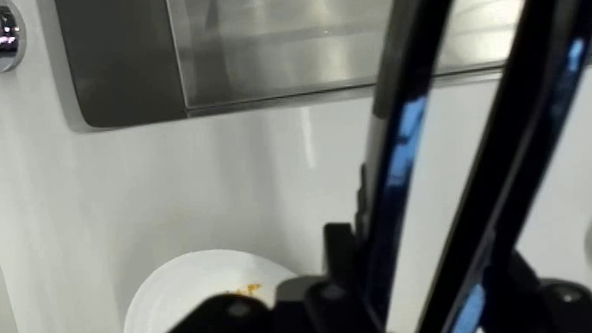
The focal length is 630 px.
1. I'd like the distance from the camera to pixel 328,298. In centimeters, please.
Its depth is about 12.3 cm.
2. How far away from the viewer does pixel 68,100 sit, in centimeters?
About 43.6 cm from the camera.
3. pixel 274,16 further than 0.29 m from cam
Yes.
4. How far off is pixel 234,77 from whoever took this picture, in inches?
Maybe 16.1 in.
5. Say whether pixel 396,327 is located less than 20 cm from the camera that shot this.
No.
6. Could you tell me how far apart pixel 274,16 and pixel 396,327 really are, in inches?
approx 8.0 in
